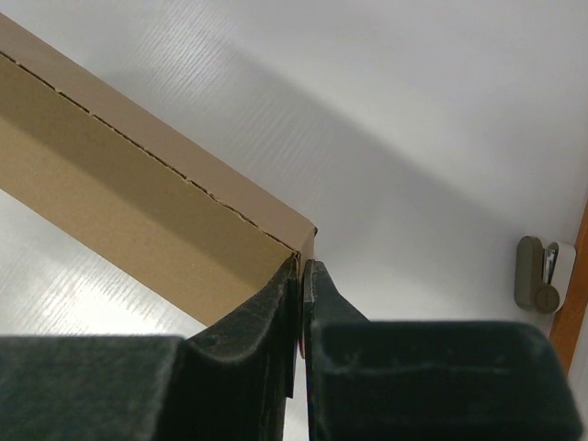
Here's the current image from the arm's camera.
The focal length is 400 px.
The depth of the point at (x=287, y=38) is 0.37 m.
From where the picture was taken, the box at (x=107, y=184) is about 0.20 m away.
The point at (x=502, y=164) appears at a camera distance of 0.36 m.
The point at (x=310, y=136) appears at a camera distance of 0.36 m.
